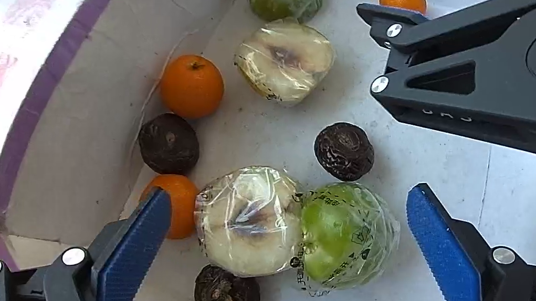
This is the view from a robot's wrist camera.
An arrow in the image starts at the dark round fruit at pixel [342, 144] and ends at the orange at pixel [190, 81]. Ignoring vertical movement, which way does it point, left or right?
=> left
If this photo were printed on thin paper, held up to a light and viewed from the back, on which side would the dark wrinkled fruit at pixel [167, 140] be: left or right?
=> right
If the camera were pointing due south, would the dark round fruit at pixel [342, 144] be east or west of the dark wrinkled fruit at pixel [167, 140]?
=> west
